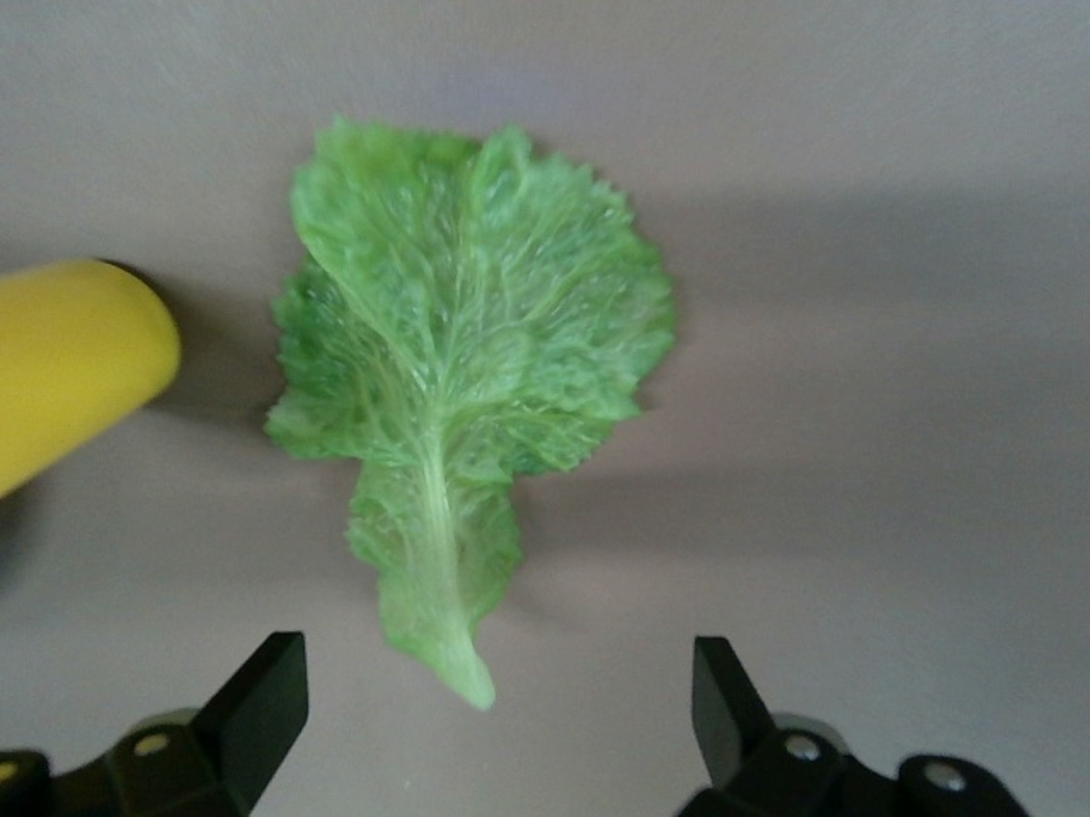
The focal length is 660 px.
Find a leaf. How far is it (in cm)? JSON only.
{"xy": [462, 373], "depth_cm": 18.8}
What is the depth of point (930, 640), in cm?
25.0
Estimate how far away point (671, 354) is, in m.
0.208
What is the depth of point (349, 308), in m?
0.193
